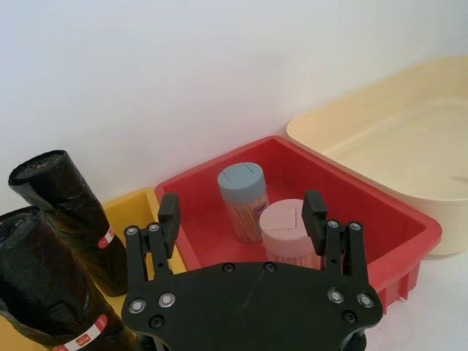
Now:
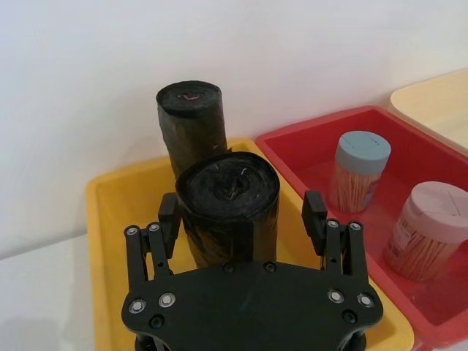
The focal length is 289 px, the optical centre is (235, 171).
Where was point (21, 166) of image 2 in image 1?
out of view
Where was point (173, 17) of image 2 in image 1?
[58, 102]
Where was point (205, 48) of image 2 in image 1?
[95, 120]
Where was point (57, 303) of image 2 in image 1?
out of view
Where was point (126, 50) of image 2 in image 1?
[23, 135]
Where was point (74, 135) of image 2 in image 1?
out of view
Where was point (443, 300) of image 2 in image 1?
hidden
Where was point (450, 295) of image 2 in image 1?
hidden
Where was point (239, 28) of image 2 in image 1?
[121, 99]
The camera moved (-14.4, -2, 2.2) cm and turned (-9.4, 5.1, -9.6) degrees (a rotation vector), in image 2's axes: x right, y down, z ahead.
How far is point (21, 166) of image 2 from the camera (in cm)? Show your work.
In image 1: out of view, so can't triangulate
Depth by eye ≈ 25.3 cm
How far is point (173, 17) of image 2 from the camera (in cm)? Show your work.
In image 1: (58, 102)
Lens distortion: small
Without the rotation = (58, 102) rotated by (9.4, -5.1, 9.6) degrees = (27, 8)
Disparity in x = 27 − 173 = -146 px
Pixels from centre = 27 − 235 = -208 px
Depth = (focal length × move right − pixels from centre × move ahead) ÷ disparity = (289 × (-14.4) − (-208) × 2.2) ÷ (-146) = (-4161.6 − (-457.6)) ÷ (-146) = -3704 ÷ (-146) = 25.4 cm
